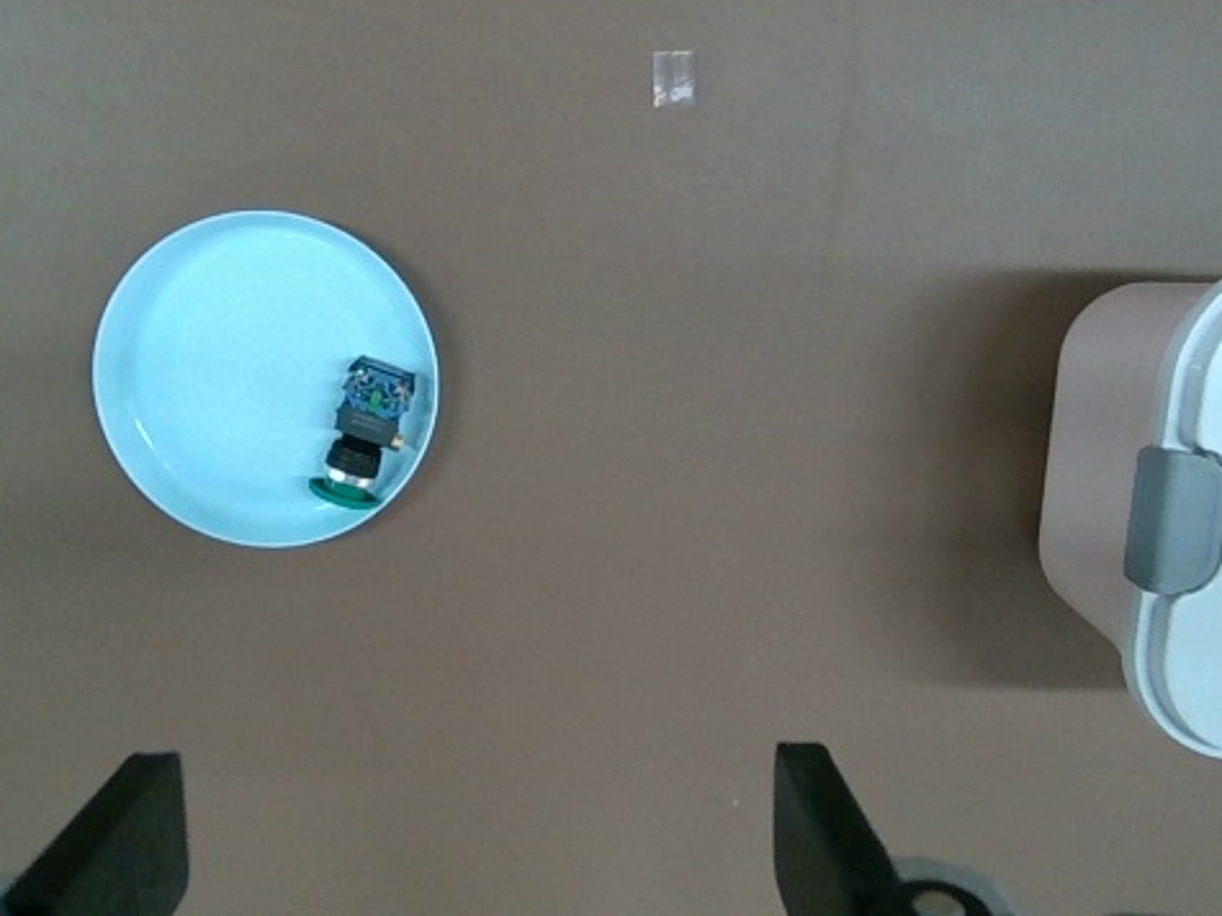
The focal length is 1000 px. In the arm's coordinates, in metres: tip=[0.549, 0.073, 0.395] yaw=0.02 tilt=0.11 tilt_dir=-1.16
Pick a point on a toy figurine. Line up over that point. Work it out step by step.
Toy figurine: pixel (376, 389)
Where the gripper would land: (500, 364)
Gap right in the picture ~ -0.065 m
Gap up in the picture ~ -0.007 m
Picture right, in the arm's axes = (cos(yaw), sin(yaw)) = (cos(0.02), sin(0.02)) = (1.000, 0.020)
Picture up, in the arm's axes = (-sin(yaw), cos(yaw)) = (-0.020, 1.000)
Move = gap right * picture right + gap up * picture up = -0.065 * (1.000, 0.020) + (-0.007) * (-0.020, 1.000) = (-0.065, -0.008) m
Target = tip + move = (0.549, 0.073) + (-0.065, -0.008) = (0.484, 0.065) m
Length of the move = sqrt((-0.065)**2 + (-0.008)**2) = 0.065 m
Lined up before the move (within 0.02 m)? 0.065 >= 0.02, so no
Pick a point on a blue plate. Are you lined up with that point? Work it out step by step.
Blue plate: pixel (235, 325)
Where the gripper would land: (500, 364)
Gap right in the picture ~ -0.145 m
Gap up in the picture ~ 0.026 m
Picture right, in the arm's axes = (cos(yaw), sin(yaw)) = (cos(0.02), sin(0.02)) = (1.000, 0.020)
Picture up, in the arm's axes = (-sin(yaw), cos(yaw)) = (-0.020, 1.000)
Move = gap right * picture right + gap up * picture up = -0.145 * (1.000, 0.020) + 0.026 * (-0.020, 1.000) = (-0.146, 0.023) m
Target = tip + move = (0.549, 0.073) + (-0.146, 0.023) = (0.403, 0.096) m
Length of the move = sqrt((-0.146)**2 + 0.023**2) = 0.148 m
Lined up (within 0.02 m)? 0.148 >= 0.02, so no
